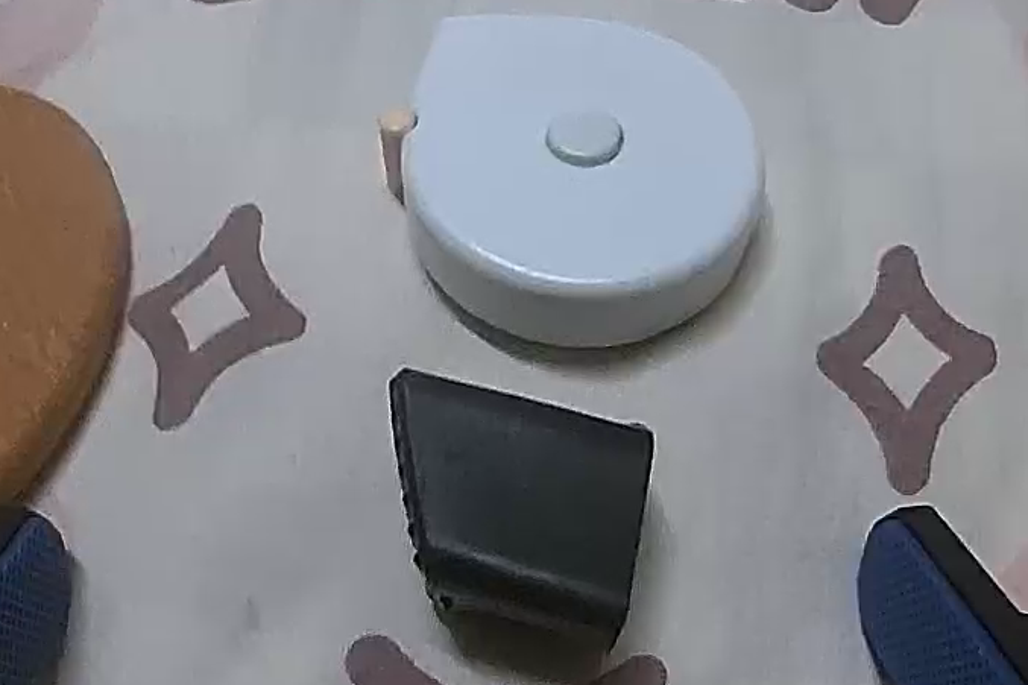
Query: Quick check: width of the black clip? Tell me briefly.
Result: Just about 2.6 cm.
Query: how far apart the white tape measure at [583, 175] and the black clip at [518, 509]
Answer in a sentence.
Result: My estimate is 5.0 cm.
Query: What's the camera's distance to the black clip? Tell me briefly.
Result: Roughly 9.3 cm from the viewpoint.
Query: Need depth of the white tape measure from the camera. Tell me briefly.
Result: Roughly 12.6 cm.
